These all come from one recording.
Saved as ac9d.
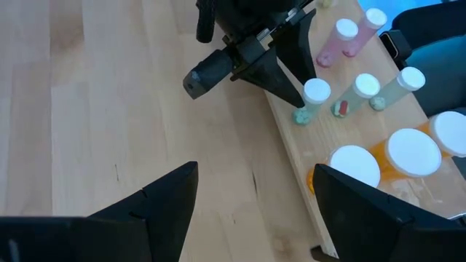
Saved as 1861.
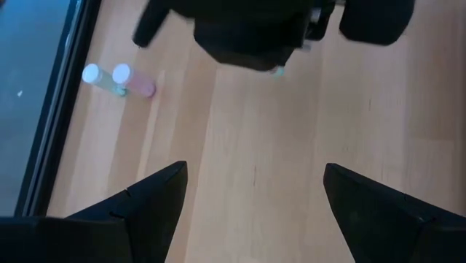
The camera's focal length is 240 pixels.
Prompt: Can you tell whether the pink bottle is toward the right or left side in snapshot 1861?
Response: Left.

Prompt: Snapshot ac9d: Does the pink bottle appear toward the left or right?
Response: Right.

